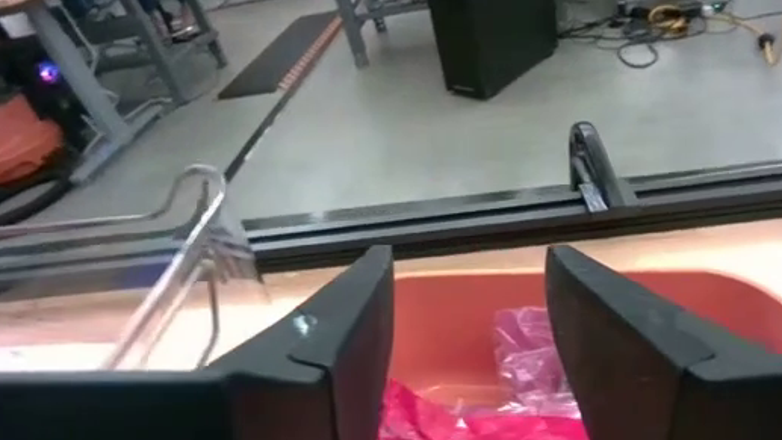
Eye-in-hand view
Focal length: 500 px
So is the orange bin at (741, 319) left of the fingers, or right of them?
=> Right.
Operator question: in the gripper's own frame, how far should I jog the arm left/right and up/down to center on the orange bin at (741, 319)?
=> Move the gripper 92 millimeters right and 44 millimeters down.
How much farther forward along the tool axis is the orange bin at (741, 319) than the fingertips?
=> Estimated 42 millimeters.
